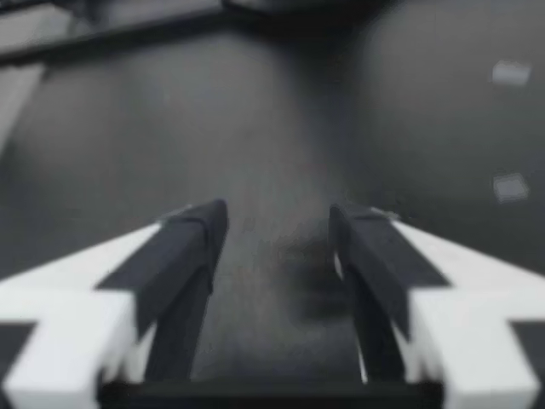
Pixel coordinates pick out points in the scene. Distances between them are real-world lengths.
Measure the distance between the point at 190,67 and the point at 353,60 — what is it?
0.17m

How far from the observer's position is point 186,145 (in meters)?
0.47

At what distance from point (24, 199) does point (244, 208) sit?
20.2cm

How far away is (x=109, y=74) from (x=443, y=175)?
0.40m

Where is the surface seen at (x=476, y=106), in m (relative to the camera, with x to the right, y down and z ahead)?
(0.162, -0.084, 0.425)

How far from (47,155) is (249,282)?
272mm

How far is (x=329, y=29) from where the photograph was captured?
56.4cm

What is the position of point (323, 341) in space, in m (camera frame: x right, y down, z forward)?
(0.030, 0.072, 0.302)

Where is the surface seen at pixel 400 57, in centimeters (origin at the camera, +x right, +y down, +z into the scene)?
(12.0, -14.3, 49.9)

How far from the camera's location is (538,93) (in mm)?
421

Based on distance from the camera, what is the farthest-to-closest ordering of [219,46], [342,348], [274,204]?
[219,46] > [274,204] > [342,348]

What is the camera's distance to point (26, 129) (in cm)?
55.1

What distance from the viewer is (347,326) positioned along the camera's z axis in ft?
1.00

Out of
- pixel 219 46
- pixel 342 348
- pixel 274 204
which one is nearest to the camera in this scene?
pixel 342 348

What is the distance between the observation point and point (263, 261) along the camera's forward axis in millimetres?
355

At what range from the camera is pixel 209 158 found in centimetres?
44.9

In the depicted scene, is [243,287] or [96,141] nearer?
[243,287]

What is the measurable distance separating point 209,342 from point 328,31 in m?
0.37

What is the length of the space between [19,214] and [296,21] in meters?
0.35

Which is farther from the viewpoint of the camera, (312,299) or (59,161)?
(59,161)

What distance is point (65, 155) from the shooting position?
0.50 meters

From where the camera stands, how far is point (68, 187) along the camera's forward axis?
462 mm

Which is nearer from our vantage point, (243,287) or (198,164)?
(243,287)
